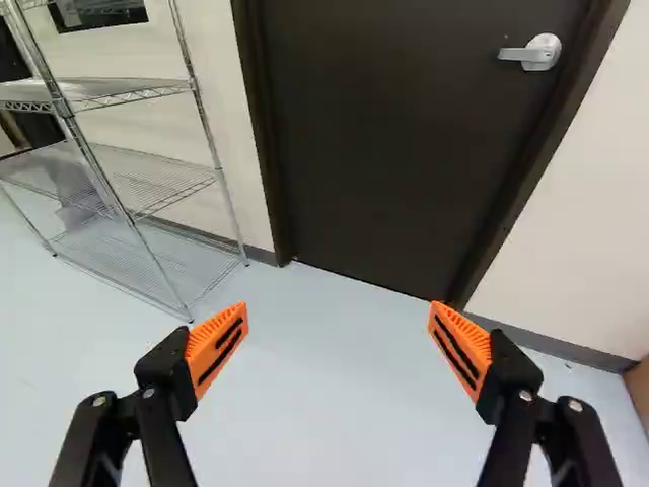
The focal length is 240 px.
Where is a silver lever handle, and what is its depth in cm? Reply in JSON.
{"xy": [531, 52], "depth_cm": 58.6}
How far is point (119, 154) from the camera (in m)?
1.26
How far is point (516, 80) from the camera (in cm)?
65.2
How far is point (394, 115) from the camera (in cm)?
81.2
